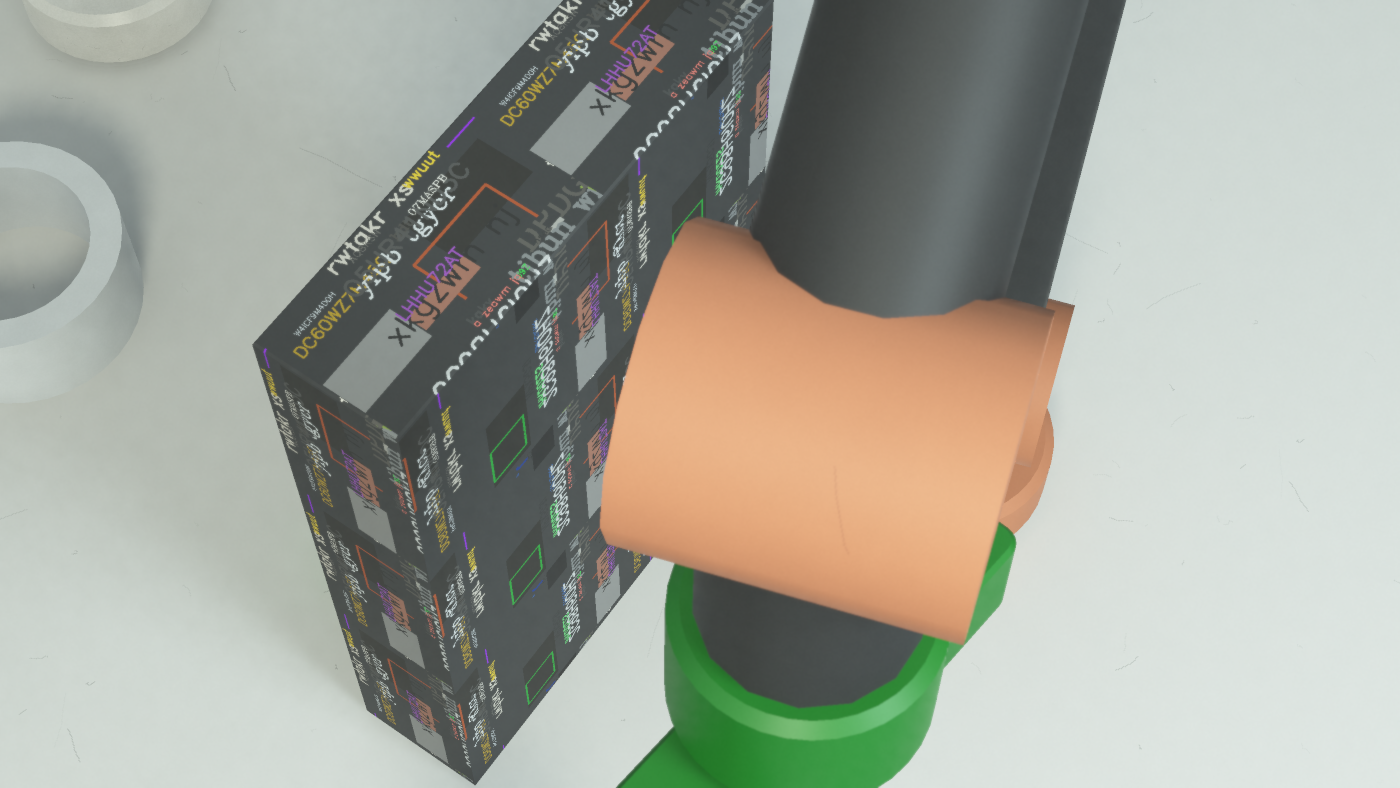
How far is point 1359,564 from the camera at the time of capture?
3.414 feet

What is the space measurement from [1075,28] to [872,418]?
0.087 metres

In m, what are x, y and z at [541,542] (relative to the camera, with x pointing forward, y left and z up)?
(0.896, 0.057, -0.053)

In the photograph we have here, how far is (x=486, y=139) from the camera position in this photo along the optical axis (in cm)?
77.4

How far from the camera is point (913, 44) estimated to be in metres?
0.454

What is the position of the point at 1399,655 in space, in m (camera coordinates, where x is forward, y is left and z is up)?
(1.022, -0.286, -0.107)

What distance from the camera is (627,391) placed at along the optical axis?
45.0cm

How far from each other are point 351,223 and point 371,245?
36.6cm

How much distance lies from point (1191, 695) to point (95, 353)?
481mm

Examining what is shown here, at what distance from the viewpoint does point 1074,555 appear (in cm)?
104.2

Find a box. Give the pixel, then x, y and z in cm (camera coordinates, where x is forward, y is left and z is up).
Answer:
(507, 356), at (76.6, 5.9, 1.1)

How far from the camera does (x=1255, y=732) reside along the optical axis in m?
1.006

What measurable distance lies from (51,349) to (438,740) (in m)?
0.239

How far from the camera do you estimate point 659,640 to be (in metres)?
1.023

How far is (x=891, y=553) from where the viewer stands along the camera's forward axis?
44.9 cm

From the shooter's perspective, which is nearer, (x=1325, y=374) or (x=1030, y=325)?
(x=1030, y=325)

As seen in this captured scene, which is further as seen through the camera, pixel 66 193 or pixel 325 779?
pixel 66 193

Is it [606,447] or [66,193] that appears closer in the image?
[606,447]
